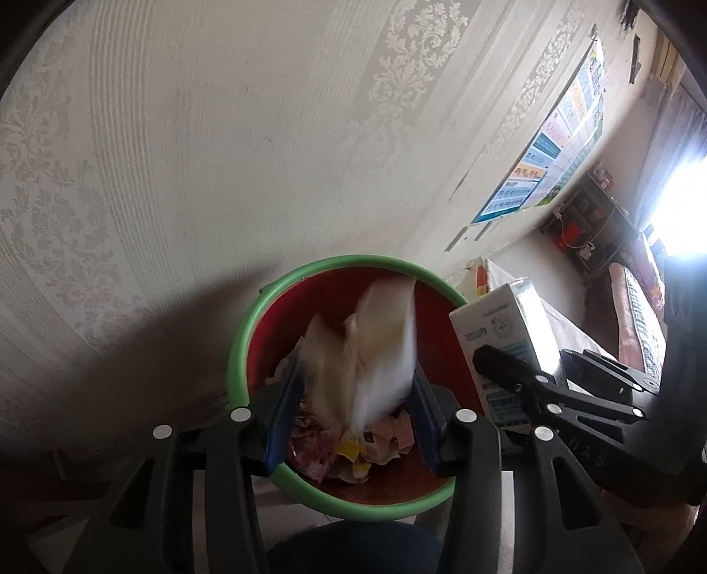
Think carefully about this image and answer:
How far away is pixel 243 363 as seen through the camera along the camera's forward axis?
6.88 inches

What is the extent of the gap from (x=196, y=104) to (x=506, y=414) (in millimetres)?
259

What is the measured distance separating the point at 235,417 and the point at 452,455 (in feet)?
0.217

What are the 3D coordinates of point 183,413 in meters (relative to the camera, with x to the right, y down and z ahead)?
(-0.345, 0.235, 0.433)

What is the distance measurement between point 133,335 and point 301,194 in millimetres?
220

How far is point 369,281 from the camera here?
291 millimetres

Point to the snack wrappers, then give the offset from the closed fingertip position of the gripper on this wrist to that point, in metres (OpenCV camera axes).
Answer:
(376, 349), offset (0.009, -0.015, -0.028)

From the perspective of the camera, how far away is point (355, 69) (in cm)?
13.7

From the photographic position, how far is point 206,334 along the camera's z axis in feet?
0.975

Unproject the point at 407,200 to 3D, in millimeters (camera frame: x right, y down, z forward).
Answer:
(70, -127, 334)

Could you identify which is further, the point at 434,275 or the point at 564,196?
the point at 564,196

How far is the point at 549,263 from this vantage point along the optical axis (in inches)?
62.88

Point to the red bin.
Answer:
(254, 349)

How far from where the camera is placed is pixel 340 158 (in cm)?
20.9

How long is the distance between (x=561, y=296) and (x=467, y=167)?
1.615 m

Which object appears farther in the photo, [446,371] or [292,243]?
[446,371]

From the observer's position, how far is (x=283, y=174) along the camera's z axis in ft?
0.620

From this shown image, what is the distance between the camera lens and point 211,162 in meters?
0.142

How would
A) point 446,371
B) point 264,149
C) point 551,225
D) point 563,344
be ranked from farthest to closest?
point 551,225 → point 563,344 → point 446,371 → point 264,149
